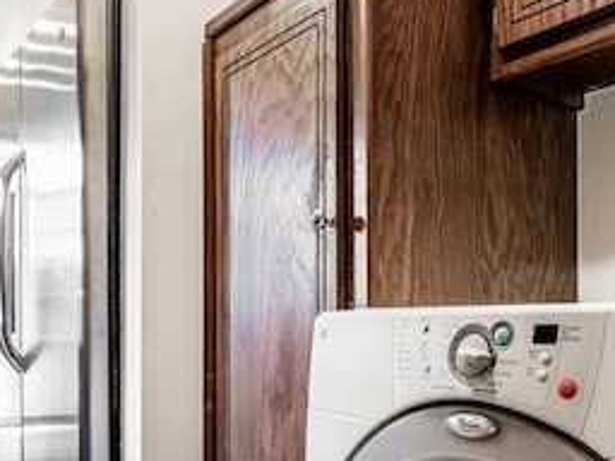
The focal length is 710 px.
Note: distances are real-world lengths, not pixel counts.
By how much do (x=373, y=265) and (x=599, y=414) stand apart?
0.61m

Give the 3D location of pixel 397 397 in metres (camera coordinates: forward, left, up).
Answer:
(0.98, -0.13, -0.24)

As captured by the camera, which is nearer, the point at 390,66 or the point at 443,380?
the point at 443,380

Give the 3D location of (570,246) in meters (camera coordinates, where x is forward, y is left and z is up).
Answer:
(1.64, -0.60, -0.04)

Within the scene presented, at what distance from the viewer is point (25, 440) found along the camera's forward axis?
2.11m

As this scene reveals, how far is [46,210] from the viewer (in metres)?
2.00

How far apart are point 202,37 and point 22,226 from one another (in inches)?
32.4

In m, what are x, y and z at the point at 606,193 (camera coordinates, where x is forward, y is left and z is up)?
(1.63, -0.67, 0.08)

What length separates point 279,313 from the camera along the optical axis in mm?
1514

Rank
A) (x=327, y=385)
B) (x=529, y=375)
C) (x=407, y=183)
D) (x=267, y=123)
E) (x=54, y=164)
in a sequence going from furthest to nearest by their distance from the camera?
1. (x=54, y=164)
2. (x=267, y=123)
3. (x=407, y=183)
4. (x=327, y=385)
5. (x=529, y=375)

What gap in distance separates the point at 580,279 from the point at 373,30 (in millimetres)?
752

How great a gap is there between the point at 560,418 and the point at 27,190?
1.80m

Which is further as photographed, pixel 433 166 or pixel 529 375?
pixel 433 166

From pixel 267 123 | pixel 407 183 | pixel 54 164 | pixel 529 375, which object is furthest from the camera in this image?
pixel 54 164

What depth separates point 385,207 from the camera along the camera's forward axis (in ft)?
4.34

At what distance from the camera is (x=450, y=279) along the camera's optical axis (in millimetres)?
1388

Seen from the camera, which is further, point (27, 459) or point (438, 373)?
point (27, 459)

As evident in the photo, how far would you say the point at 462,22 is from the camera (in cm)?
148

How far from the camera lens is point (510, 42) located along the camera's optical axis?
1.45 meters

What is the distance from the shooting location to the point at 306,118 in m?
1.47

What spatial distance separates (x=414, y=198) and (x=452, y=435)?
58 centimetres

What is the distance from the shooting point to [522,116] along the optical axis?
158 centimetres

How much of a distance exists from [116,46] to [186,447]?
40.0 inches
